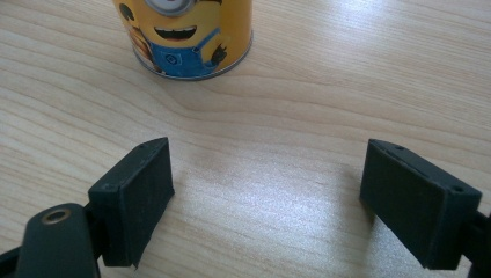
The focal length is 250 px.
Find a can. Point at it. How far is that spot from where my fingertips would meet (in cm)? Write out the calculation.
Where the fingertips would meet: at (265, 153), depth ~ 11.2 cm
Can: at (190, 35), depth ~ 10.8 cm
Forward = object depth - fingertip depth = 10.8 - 11.2 = -0.4 cm
Right of the fingertips ~ -3.2 cm
Down from the fingertips ~ -5.1 cm
Distance = sqrt(forward**2 + right**2 + down**2) = sqrt((-0.4)**2 + (-3.2)**2 + (-5.1)**2) = 6.0 cm
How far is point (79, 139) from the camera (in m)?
0.115
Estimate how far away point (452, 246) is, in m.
0.060
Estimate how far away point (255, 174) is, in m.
0.107
